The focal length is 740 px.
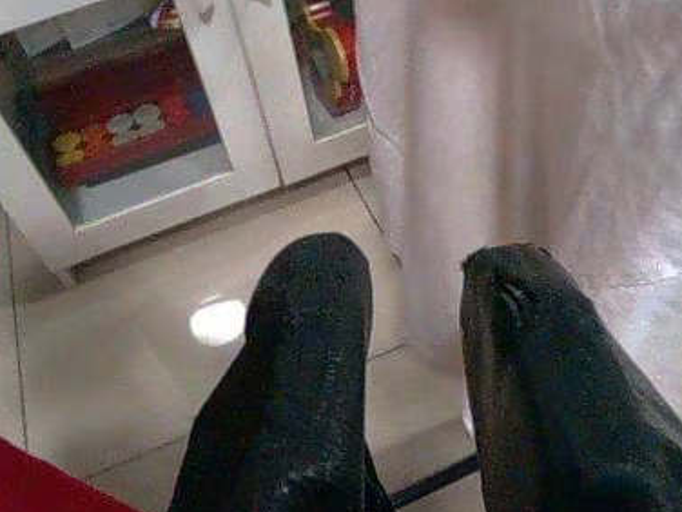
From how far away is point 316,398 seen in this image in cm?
6.7

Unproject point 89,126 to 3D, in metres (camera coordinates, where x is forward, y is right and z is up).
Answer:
(1.053, -0.363, 0.186)

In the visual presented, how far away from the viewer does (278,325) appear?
76mm

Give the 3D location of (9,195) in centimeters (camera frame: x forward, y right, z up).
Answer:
(88.4, -39.9, 7.3)

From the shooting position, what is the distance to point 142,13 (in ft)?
2.761

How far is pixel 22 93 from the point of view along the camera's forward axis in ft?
2.918

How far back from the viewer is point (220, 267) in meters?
1.013

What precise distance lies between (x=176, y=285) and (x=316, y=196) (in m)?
0.232

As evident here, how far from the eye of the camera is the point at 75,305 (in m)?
1.009

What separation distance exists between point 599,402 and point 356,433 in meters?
0.022

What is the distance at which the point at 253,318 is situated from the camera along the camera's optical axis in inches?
3.19

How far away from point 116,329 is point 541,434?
3.182 feet

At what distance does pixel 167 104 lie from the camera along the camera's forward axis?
41.66 inches

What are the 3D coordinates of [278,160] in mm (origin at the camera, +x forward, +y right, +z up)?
(999, -87, 129)

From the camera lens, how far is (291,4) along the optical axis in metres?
0.909

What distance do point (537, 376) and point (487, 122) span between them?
1.228 feet

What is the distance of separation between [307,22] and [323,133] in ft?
0.507

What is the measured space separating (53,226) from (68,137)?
0.557ft
